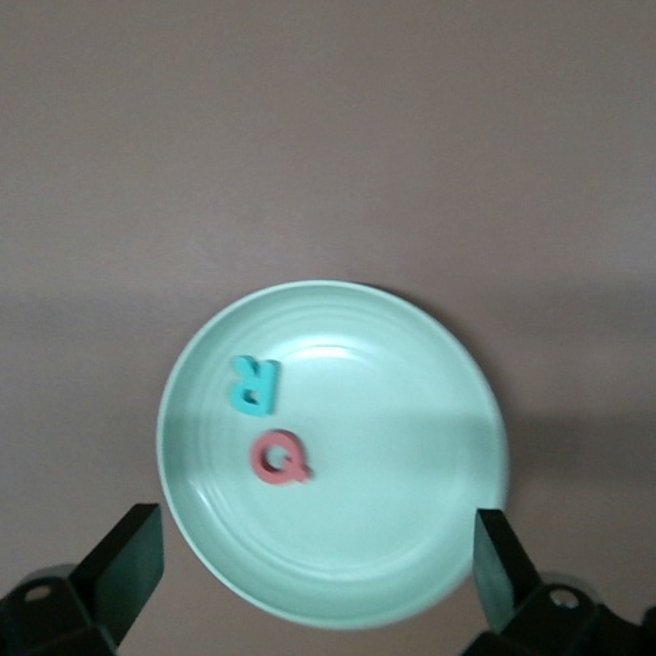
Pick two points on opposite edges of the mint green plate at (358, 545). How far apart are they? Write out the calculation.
True size ≈ 19.8 cm
Edges: (253, 603), (406, 303)
Apparent size = sqrt((406 - 253)^2 + (603 - 303)^2) = 337 px
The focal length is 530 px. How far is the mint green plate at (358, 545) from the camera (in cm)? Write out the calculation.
Depth = focal length * true size / apparent size = 530 * 19.8 / 337 = 31.1 cm
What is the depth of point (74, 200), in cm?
34.0
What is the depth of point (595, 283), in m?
0.288
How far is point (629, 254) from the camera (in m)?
0.284
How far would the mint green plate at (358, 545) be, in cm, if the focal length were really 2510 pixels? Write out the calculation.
Depth = focal length * true size / apparent size = 2510 * 19.8 / 337 = 147.5 cm
